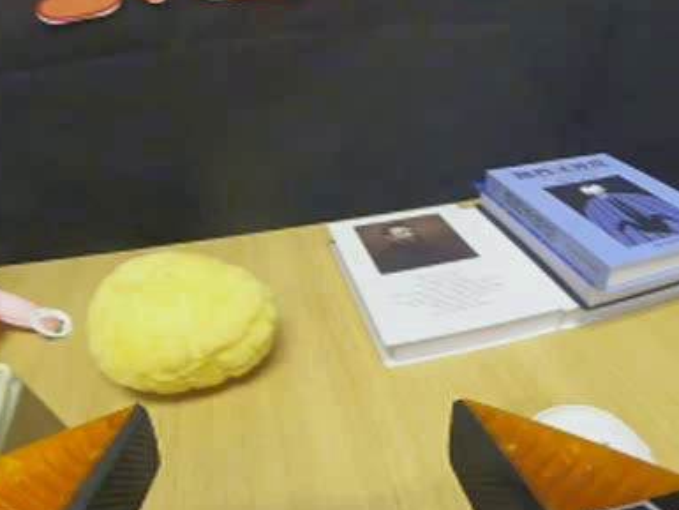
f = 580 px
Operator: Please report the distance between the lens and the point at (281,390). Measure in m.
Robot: approximately 0.469 meters
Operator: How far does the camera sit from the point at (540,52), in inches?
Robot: approximately 29.8 inches
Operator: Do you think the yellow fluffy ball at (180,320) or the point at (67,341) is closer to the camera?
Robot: the yellow fluffy ball at (180,320)
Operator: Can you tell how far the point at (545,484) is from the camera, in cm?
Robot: approximately 10.4 centimeters
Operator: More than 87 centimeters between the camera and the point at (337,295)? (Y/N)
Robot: N
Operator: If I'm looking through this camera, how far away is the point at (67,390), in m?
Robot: approximately 0.472 meters
